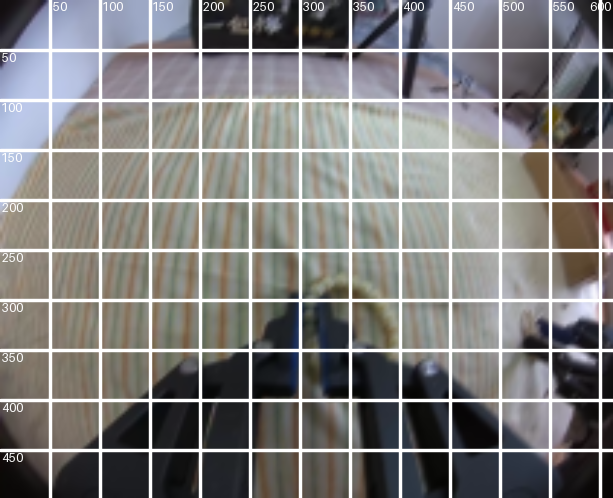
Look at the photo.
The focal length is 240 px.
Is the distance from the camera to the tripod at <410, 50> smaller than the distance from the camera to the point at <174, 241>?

No

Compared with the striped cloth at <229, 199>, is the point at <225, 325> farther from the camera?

No

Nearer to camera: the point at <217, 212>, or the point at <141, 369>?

The point at <141, 369>

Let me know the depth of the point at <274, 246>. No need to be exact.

0.13 m

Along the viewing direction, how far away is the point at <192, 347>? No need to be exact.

0.10 m

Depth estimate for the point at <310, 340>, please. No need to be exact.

0.11 m

